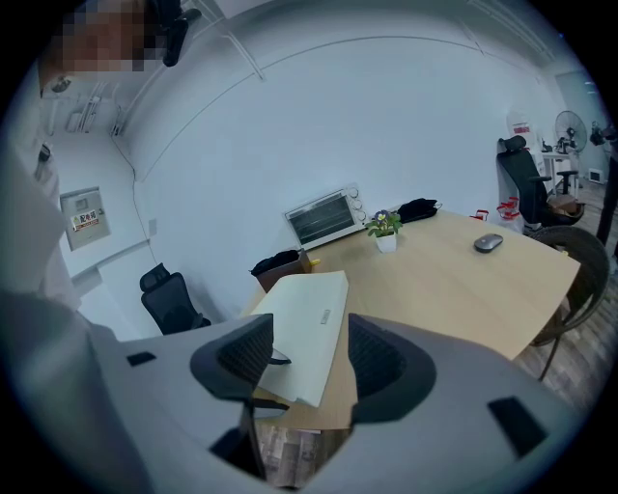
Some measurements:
Input: How far away from the viewer does pixel (246, 220) sit? Tell me briefly.
Output: 1.082m from the camera.
Input: How far away from the viewer does pixel (402, 217) sit? Tell me briefly.
Output: 0.680m from the camera.
Input: How far away from the viewer does pixel (265, 155) sit? Tell me briefly.
Output: 0.903m from the camera.
